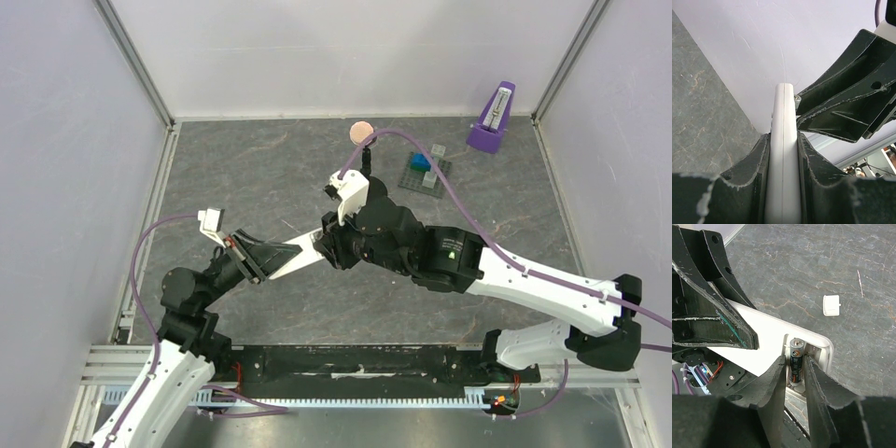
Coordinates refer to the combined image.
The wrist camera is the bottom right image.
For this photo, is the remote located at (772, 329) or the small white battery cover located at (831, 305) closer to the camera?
The remote
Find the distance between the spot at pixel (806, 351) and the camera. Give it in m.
0.141 m
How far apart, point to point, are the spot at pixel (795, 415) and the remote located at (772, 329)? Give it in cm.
32.6 cm
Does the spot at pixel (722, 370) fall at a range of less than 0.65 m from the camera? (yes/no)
Yes
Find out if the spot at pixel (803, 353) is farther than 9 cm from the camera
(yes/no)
Yes
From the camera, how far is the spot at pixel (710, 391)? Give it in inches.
19.4 in
